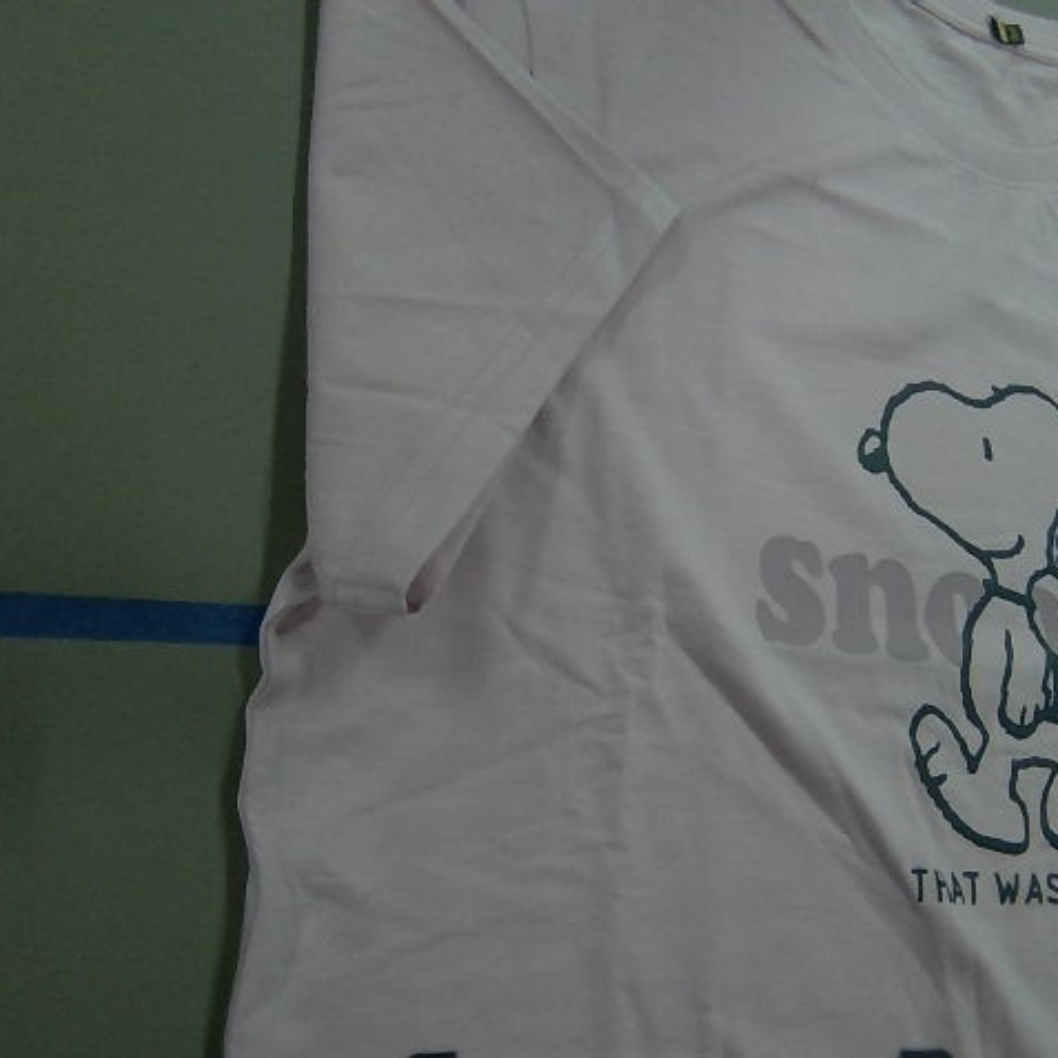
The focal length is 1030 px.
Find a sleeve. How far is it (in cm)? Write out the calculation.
Pixel: (480, 227)
Endpoints: (309, 305), (608, 310)
Span in the image = sqrt((608 - 309)^2 + (310 - 305)^2) = 299 px
Real span ≈ 9.1 cm
Distance = focal length * real span / span in the image = 1030 * 9.1 / 299 = 31.3 cm
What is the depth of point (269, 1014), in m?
0.236
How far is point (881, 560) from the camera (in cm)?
34.6
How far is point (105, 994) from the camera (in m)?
0.224
